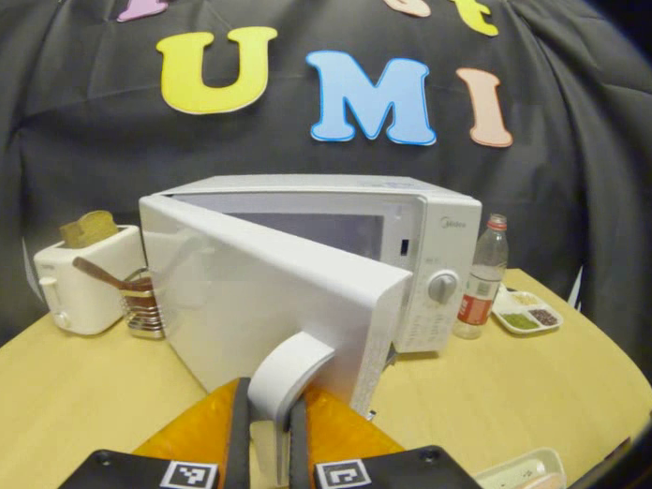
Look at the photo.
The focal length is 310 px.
Check which of the white toaster at <86, 288> and the wooden table at <70, 393> is farther from the camera.
A) the white toaster
B) the wooden table

A)

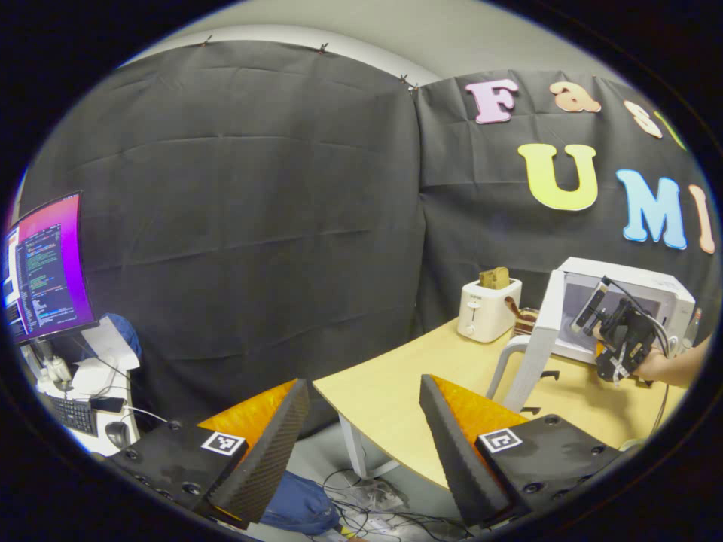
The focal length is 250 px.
Check which of the toaster at <488, 310> and the table at <400, 391> is farther from the camera.
A) the toaster
B) the table

A)

